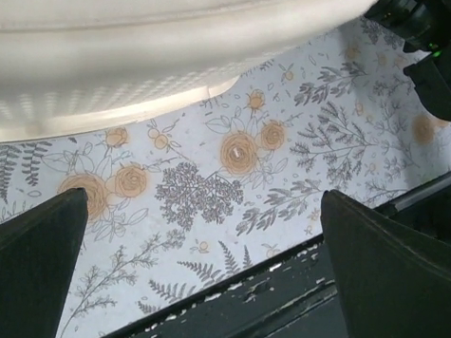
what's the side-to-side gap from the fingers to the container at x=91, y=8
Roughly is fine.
Left 4 cm.

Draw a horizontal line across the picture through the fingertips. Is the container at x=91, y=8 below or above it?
Above.

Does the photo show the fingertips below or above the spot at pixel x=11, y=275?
Above.

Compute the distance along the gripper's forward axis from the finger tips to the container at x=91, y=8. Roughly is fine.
~4 cm.

